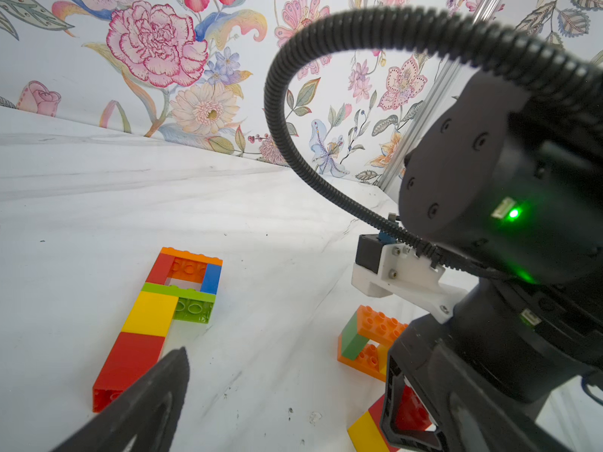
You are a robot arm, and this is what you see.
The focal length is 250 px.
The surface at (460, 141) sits 0.09 meters from the camera.
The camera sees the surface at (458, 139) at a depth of 0.09 meters.
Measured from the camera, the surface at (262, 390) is 0.23 meters away.
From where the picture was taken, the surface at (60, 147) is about 0.39 meters away.
